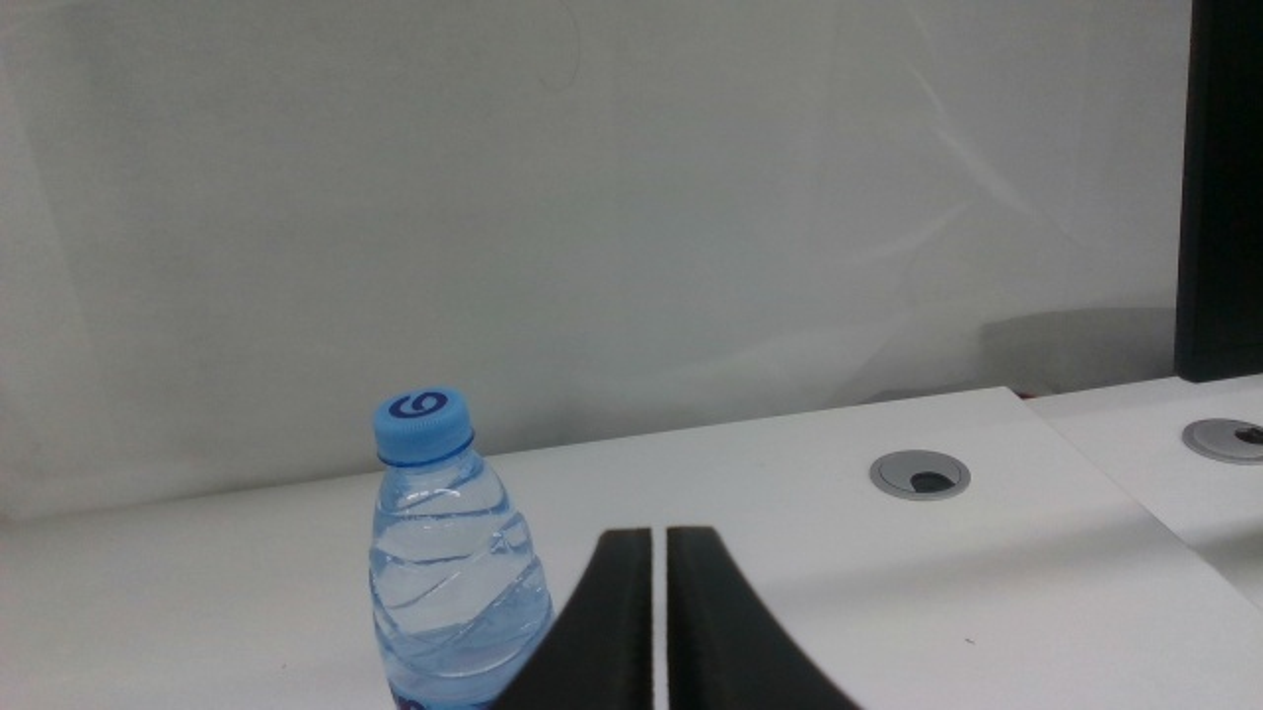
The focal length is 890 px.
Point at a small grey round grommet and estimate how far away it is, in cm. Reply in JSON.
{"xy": [914, 474], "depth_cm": 53.3}
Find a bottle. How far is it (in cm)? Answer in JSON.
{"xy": [462, 602], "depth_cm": 29.1}
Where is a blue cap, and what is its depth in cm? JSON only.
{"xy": [423, 430], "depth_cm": 27.7}
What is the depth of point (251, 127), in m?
0.522
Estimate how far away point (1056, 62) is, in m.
0.585
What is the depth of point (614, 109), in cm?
54.9
